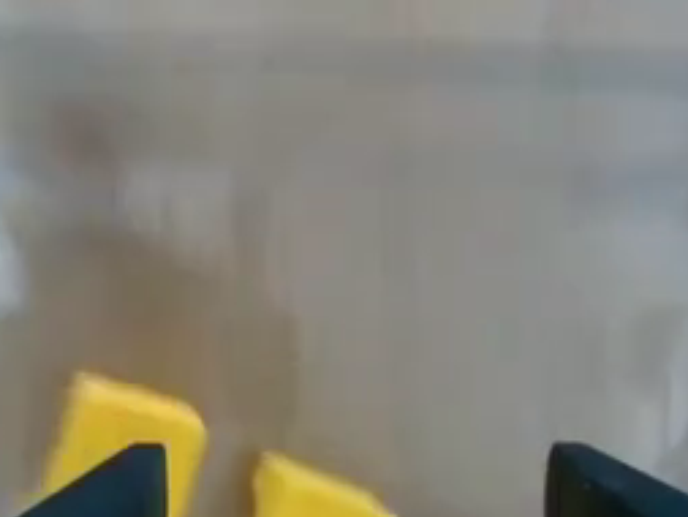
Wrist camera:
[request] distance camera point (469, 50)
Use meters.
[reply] 0.271
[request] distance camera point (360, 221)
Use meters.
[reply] 0.254
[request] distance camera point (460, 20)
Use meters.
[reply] 0.271
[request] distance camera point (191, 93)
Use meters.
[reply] 0.241
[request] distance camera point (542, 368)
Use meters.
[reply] 0.271
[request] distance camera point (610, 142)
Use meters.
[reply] 0.287
